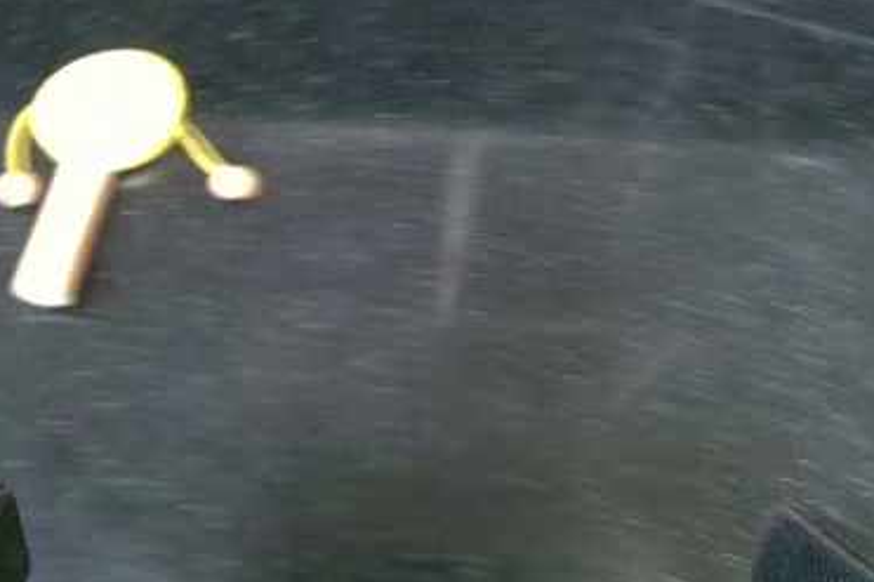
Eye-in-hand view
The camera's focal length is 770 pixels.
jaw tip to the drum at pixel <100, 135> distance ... 21.2 cm
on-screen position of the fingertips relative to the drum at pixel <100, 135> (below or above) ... below
